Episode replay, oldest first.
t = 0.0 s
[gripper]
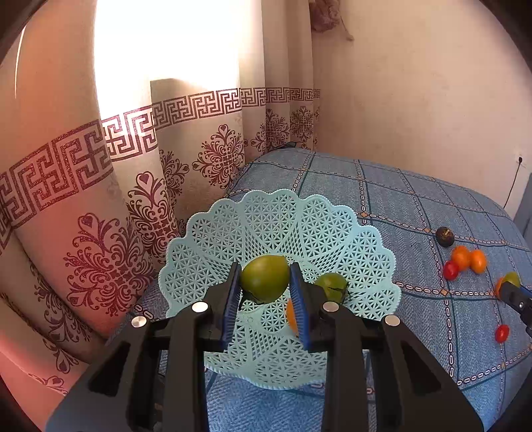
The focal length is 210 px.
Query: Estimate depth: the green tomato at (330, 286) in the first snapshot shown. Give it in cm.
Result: Somewhere near 17.4 cm.
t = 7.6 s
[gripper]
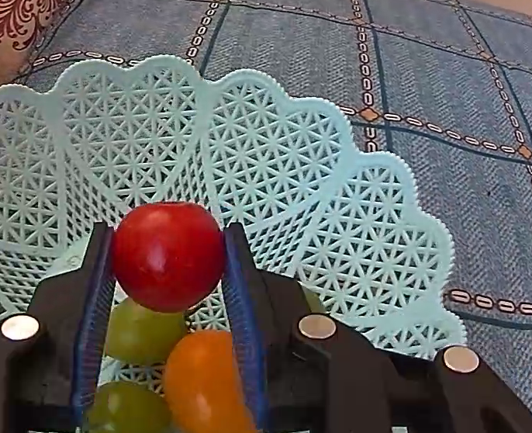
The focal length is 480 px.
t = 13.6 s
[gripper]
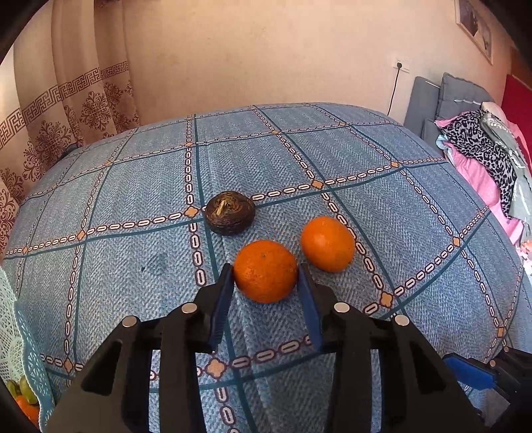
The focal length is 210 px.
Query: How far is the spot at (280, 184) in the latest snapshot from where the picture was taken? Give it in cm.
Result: Looks like 20.3 cm.
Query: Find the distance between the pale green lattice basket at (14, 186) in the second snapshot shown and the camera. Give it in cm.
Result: The pale green lattice basket at (14, 186) in the second snapshot shown sits about 19.4 cm away.
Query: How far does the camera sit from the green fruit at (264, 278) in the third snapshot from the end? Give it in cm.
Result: That's 10.7 cm.
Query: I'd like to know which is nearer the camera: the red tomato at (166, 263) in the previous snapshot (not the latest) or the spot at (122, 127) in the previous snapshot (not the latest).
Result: It's the red tomato at (166, 263) in the previous snapshot (not the latest).
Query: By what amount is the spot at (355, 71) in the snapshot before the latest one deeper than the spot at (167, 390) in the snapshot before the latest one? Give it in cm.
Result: About 18.1 cm.
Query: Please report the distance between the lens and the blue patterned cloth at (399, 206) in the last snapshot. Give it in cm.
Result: Maybe 18.2 cm.
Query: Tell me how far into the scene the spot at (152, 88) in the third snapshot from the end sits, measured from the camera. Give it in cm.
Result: 24.7 cm or so.
